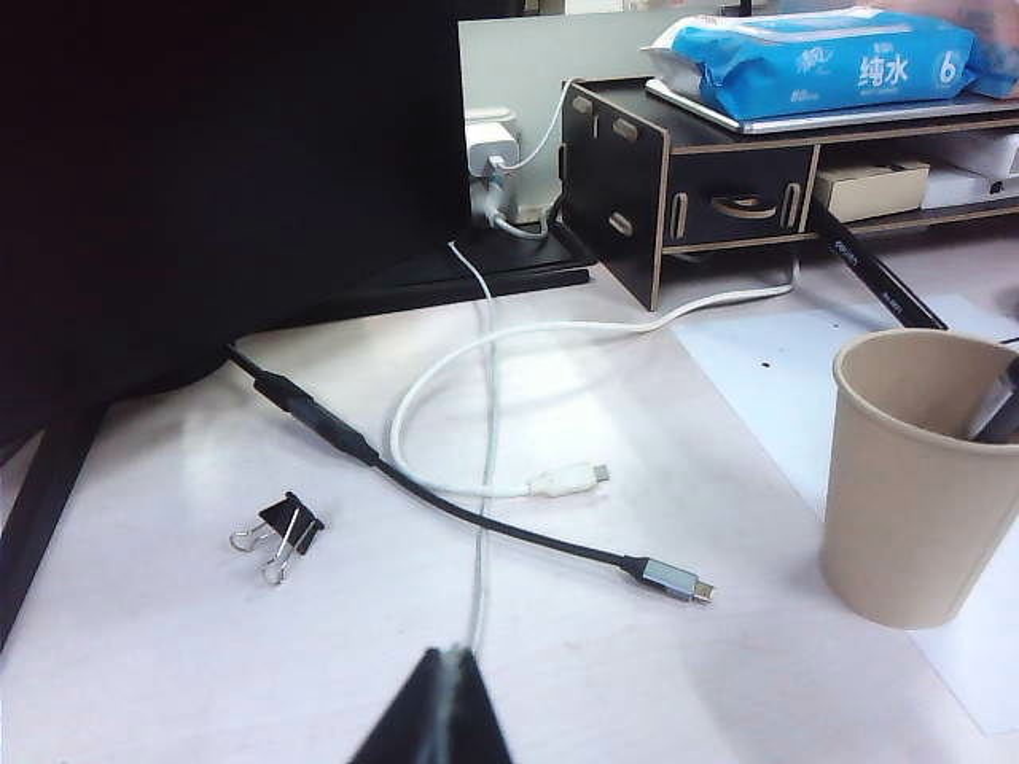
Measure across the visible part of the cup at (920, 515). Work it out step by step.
Real size ≈ 11.1 cm
Edge pixels: (914, 628), (932, 329)
Size in pixels = √((932 − 914)² + (628 − 329)²) = 300 px
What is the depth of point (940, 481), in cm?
22.7
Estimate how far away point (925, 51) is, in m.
0.47
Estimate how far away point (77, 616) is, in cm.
28.6
